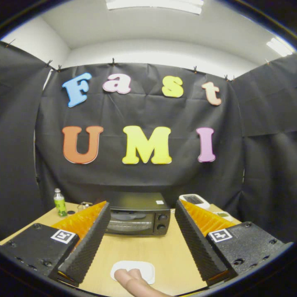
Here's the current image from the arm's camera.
**Question:** Give the 3D distance separating the spot at (30, 173) and the wooden table at (139, 250). In millimetres, please.
**Answer:** 943

**Question:** Depth comparison between the spot at (90, 217) and the small green bottle at (59, 203): which is farther?
**Answer:** small green bottle at (59, 203)

**Question:** Check if the black toaster oven at (136, 222) is closer to camera than the spot at (139, 147).
**Answer:** yes

